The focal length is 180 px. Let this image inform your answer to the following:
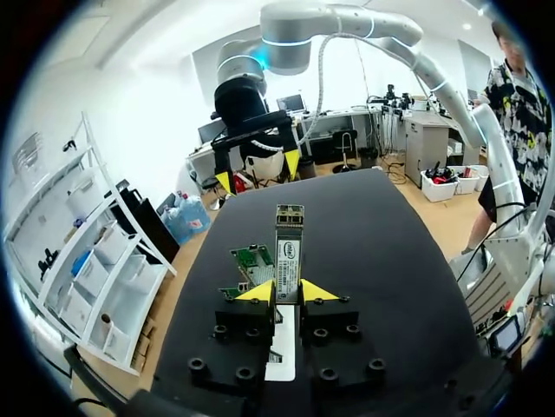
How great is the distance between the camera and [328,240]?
459 mm

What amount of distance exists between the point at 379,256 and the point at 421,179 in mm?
1785

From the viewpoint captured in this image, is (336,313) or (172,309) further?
(172,309)

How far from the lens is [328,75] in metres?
2.202

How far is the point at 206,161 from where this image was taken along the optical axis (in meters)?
2.988

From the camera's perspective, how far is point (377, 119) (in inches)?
84.85

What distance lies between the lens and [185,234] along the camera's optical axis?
1.918 m

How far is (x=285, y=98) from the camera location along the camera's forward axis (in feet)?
7.779

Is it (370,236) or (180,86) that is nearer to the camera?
(370,236)

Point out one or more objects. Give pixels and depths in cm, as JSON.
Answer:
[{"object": "module", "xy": [288, 250], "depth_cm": 10.3}, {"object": "boards", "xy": [252, 262], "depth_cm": 30.7}]

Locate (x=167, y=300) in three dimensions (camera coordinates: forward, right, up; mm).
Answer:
(1269, -1079, -801)

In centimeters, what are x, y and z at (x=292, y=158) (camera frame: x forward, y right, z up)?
(24.8, 0.9, 7.5)

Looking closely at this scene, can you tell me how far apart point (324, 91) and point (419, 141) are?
5.549ft

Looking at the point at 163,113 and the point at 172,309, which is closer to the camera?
the point at 172,309

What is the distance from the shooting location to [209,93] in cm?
253.0

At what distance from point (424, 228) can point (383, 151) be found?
2504mm

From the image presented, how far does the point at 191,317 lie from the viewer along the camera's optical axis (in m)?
0.346

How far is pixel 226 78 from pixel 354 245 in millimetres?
455
